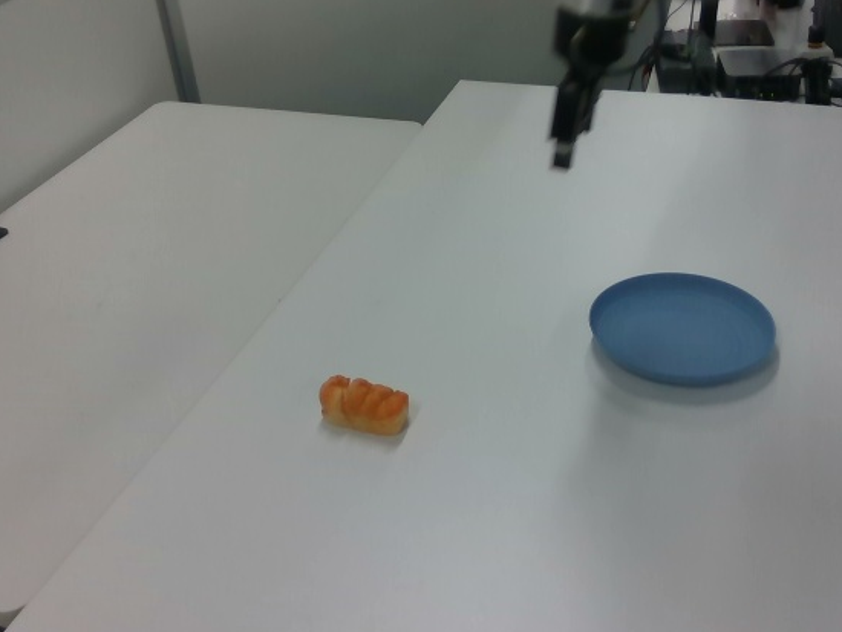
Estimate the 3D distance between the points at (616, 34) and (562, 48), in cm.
5.5
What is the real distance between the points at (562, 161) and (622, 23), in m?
0.153
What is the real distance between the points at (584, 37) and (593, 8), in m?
0.034
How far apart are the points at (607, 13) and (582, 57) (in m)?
0.053
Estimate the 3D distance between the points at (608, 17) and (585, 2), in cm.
4.8
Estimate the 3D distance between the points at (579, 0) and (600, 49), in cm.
5.6
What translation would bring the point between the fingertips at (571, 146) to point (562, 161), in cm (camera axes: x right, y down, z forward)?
-1.8, 2.6, -4.6
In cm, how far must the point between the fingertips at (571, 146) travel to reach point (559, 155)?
6.0
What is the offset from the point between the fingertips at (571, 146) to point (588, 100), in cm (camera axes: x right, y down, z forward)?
0.4, -3.3, -7.6
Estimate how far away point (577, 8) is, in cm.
90.7
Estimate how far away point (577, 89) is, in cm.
93.4
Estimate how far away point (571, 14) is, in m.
0.933
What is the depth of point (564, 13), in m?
0.935
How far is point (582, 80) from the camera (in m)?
0.954
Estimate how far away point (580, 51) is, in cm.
93.7
